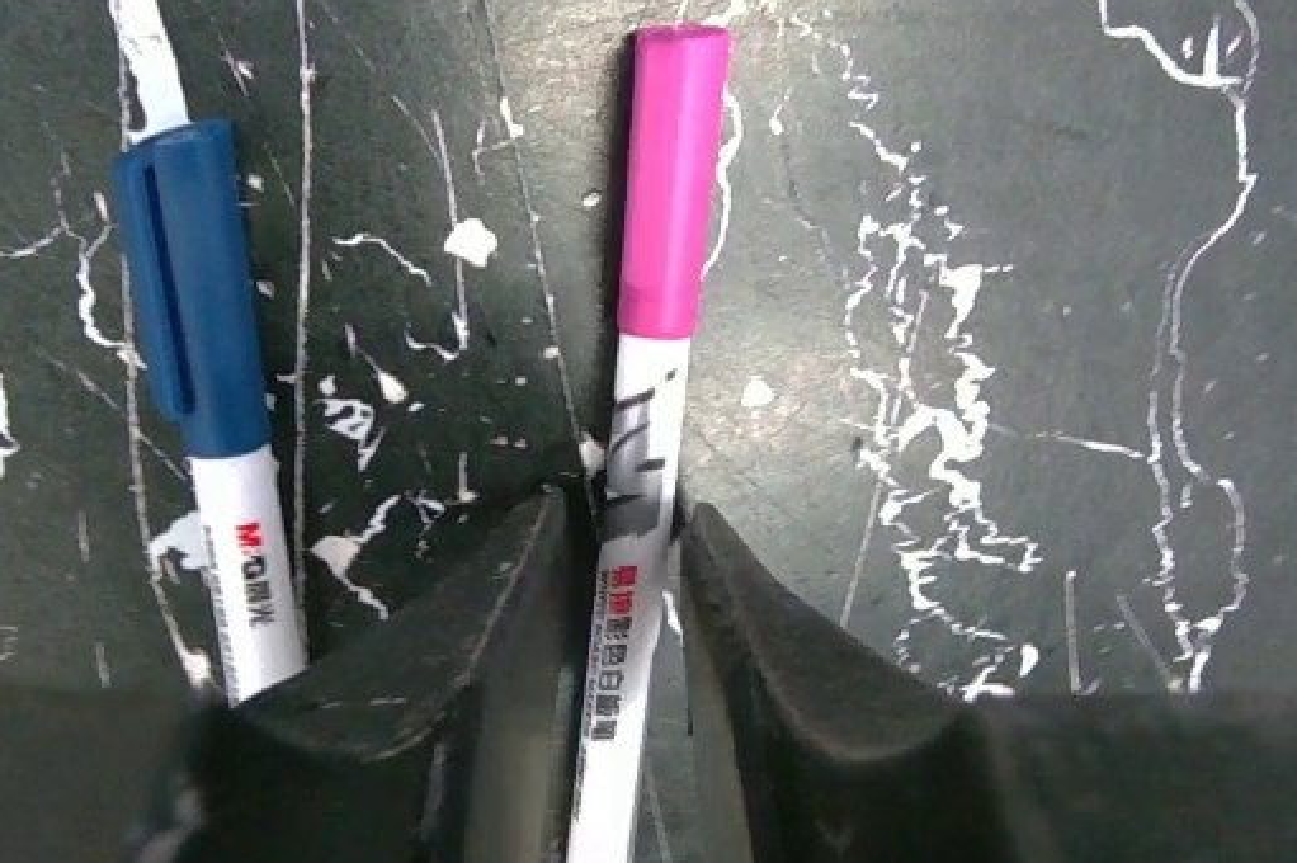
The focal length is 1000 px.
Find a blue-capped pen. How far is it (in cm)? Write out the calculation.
Pixel: (176, 178)
Opposite edges: (169, 418), (264, 405)
Apparent span = √((264 - 169)² + (418 - 405)²) = 96 px
Actual span ≈ 1.1 cm
Distance = focal length × actual span / apparent span = 1000 × 1.1 / 96 = 11.5 cm
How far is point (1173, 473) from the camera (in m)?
0.174
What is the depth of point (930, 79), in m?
0.145
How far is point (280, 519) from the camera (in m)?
0.136
